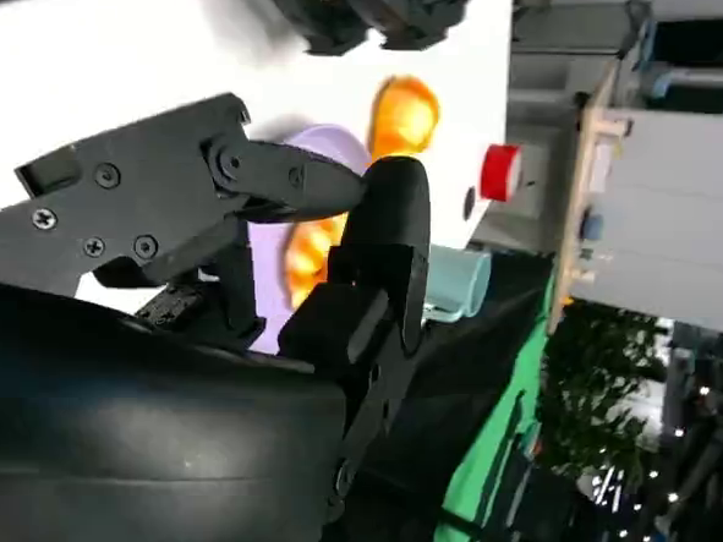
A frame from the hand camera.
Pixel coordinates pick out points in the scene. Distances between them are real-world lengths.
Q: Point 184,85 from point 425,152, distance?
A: Approximately 373 millimeters
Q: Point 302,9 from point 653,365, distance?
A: Approximately 4956 millimeters
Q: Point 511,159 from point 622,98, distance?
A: Approximately 1810 millimeters
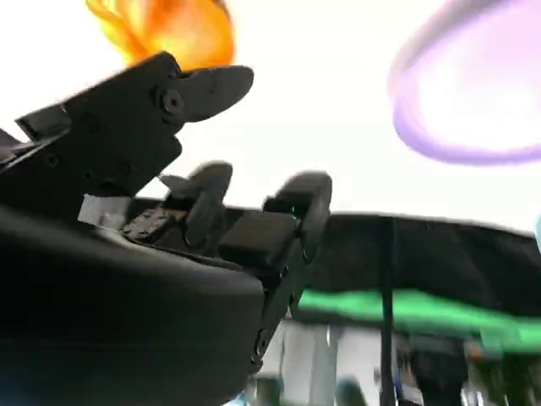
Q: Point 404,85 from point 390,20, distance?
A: Approximately 47 millimeters
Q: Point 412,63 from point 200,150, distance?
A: Approximately 272 millimeters
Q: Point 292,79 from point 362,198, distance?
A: Approximately 268 millimeters
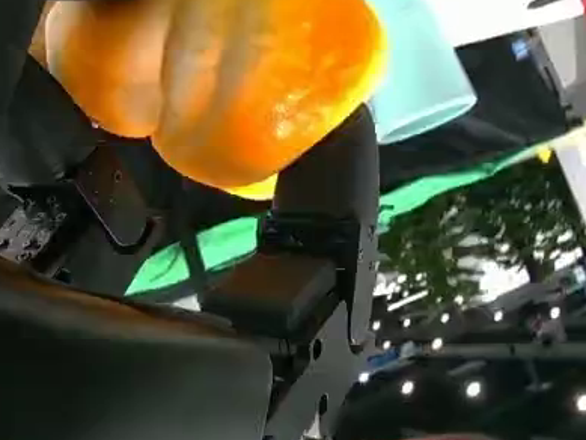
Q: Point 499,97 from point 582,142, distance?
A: Approximately 1497 millimeters
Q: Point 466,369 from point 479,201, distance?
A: Approximately 2079 millimeters
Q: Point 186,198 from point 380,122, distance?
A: Approximately 460 millimeters
